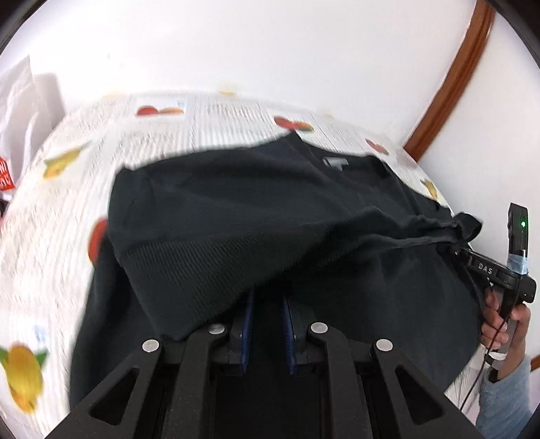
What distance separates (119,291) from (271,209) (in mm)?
136

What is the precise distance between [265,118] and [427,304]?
367mm

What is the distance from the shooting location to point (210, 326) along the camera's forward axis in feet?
0.255

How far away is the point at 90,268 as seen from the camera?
0.118 meters

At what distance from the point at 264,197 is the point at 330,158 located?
13.7cm

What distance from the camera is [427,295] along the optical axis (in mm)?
185

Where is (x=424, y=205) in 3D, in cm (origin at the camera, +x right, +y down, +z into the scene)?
(28.0, -2.9, 31.4)

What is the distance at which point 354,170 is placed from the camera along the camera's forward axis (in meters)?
0.286

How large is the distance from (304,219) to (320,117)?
0.349 meters

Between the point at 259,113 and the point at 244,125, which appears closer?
the point at 244,125

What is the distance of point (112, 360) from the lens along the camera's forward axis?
0.080m

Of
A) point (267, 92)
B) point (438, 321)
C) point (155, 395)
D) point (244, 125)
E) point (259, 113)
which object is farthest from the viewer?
point (267, 92)

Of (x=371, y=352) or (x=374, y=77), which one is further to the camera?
(x=374, y=77)

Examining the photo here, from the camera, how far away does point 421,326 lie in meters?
0.157

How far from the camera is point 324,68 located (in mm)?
372

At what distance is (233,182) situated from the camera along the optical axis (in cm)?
19.3

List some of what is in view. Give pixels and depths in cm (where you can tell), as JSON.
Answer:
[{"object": "black sweater", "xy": [256, 200], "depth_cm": 18.8}, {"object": "fruit-print table cover", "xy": [43, 255]}, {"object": "white plastic bag", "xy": [15, 106]}]

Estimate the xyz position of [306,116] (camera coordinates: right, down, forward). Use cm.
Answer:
(7.7, -21.7, 41.1)
